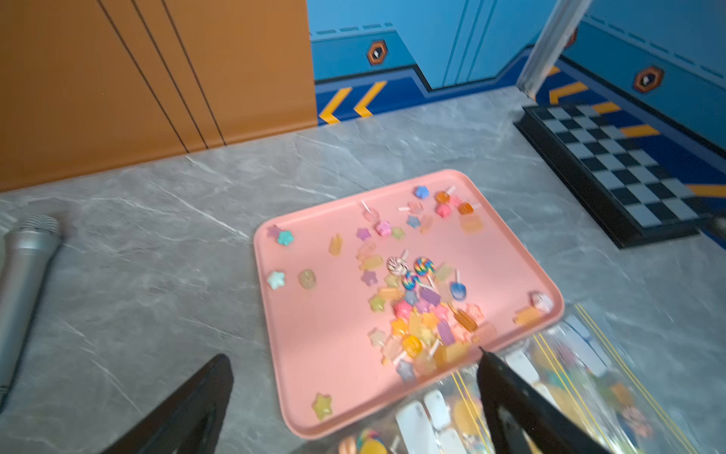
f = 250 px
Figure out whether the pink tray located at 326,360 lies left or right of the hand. left
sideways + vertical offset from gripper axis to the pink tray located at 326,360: left: 0.034 m and down: 0.184 m
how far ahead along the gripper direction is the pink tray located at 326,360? 0.138 m
